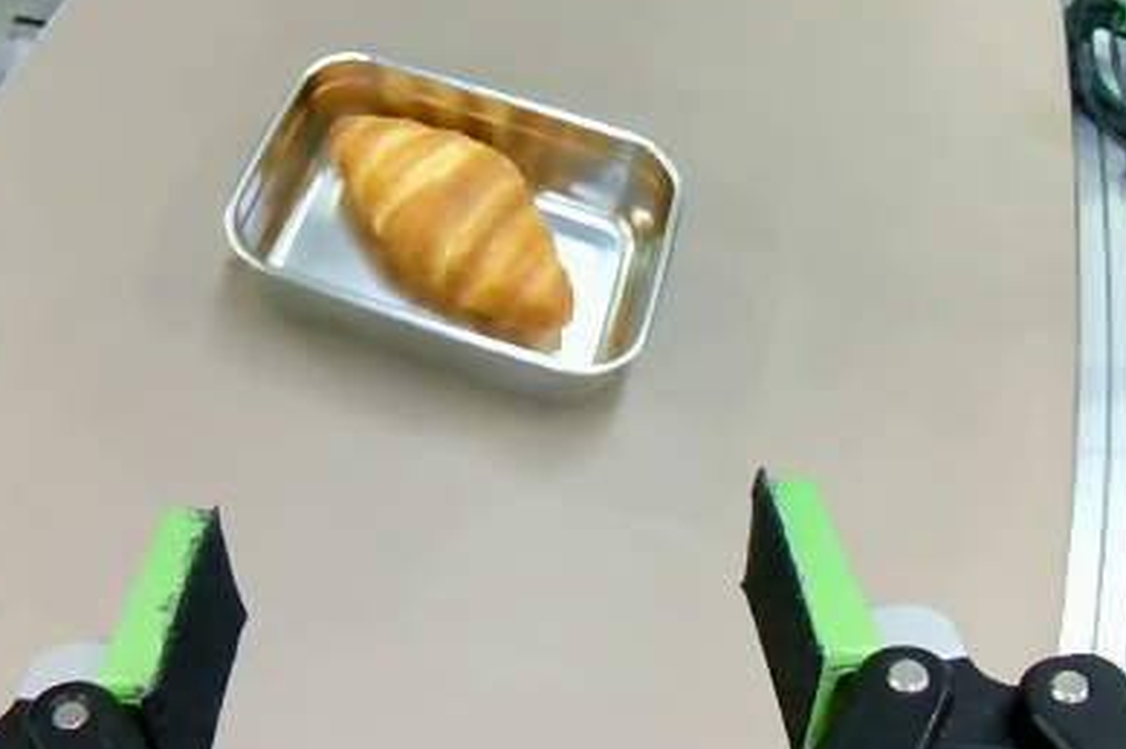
width of the croissant @ (447, 206) (inches): 2.8
physical length of the croissant @ (447, 206) (inches): 5.0
